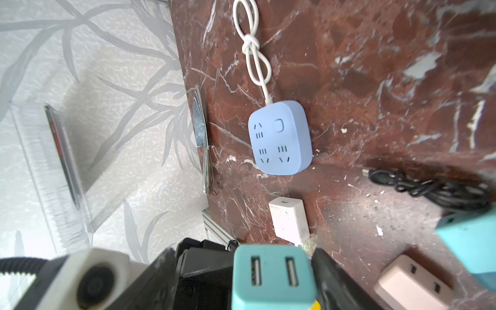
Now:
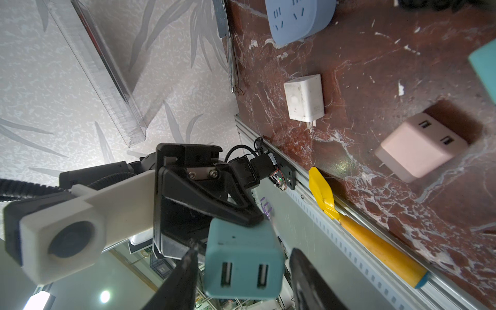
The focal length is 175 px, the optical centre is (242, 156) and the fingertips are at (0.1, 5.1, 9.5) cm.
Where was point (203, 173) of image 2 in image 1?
out of view
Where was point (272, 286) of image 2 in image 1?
out of view
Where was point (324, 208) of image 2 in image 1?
out of view
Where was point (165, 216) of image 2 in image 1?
out of view
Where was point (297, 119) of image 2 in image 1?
[285, 239]
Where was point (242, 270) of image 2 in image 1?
out of view
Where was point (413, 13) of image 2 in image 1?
[378, 184]
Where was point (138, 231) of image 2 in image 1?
out of view
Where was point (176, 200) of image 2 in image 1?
out of view
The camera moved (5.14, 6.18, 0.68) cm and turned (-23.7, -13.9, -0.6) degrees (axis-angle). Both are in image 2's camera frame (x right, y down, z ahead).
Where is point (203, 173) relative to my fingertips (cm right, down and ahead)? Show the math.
Match in image 1: out of view, so can't triangulate
Depth ≈ 15.6 cm
Right of the camera = (x - centre x) · depth / focal length = (203 - 242) · 15.6 / 175 = -3.5 cm
Down from the camera = (y - centre y) · depth / focal length = (173 - 156) · 15.6 / 175 = 1.5 cm
Offset = (right, down, depth) - fingertips = (-3.5, 1.5, 15.6) - (0.1, 5.1, 9.5) = (-3.6, -3.6, 6.1) cm
Would closing now pinch that exact spot? no
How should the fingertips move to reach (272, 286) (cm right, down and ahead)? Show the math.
Match in image 1: out of view, so can't triangulate
Depth ≈ 8.8 cm
Right of the camera ≈ 1.5 cm
Down from the camera ≈ 6.1 cm
Offset = (right, down, depth) - fingertips = (1.5, 6.1, 8.8) - (0.1, 5.1, 9.5) = (1.4, 1.0, -0.7) cm
Would closing now pinch that exact spot? yes
